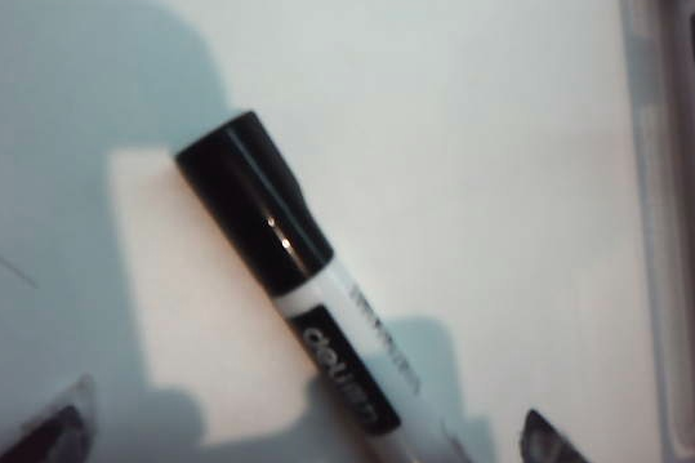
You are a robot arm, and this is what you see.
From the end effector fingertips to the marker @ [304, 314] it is 2.0 cm.
